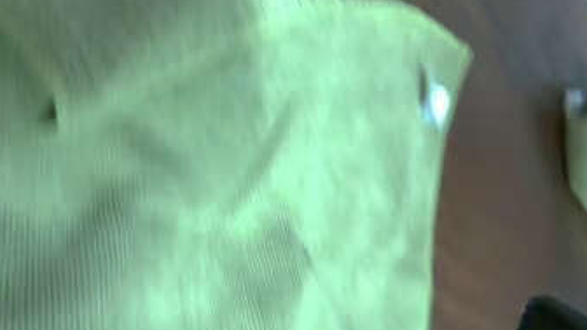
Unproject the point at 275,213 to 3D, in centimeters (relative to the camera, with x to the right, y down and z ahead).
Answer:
(-0.9, 2.2, 26.4)

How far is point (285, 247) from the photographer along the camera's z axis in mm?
269

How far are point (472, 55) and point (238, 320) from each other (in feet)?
0.898

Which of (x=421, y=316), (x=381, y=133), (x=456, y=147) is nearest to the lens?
(x=381, y=133)

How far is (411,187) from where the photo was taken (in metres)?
0.362

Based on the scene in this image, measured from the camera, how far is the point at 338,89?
0.299m

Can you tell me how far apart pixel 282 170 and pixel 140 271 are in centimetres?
8.3

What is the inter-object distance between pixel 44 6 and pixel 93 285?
0.329ft

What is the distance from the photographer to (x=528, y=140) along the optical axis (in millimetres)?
498

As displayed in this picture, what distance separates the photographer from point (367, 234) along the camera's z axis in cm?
32.6

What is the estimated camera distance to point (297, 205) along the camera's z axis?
27.5 cm

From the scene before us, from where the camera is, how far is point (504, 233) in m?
0.467

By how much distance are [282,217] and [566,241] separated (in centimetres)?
39.9

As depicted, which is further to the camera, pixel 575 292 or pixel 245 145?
pixel 575 292

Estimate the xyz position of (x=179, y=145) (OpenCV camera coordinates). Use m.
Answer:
(-0.046, -0.008, 0.224)

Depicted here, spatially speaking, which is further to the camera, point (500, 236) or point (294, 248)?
point (500, 236)

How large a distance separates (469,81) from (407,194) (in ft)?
0.372

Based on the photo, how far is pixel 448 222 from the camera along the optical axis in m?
0.402

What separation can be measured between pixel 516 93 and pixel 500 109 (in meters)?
0.033

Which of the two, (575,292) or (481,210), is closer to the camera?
(481,210)

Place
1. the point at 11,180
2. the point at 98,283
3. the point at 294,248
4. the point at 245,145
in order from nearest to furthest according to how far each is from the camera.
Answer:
the point at 11,180, the point at 98,283, the point at 245,145, the point at 294,248

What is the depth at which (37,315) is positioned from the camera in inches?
7.34

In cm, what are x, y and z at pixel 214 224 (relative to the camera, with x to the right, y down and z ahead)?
(-3.4, 2.5, 23.9)
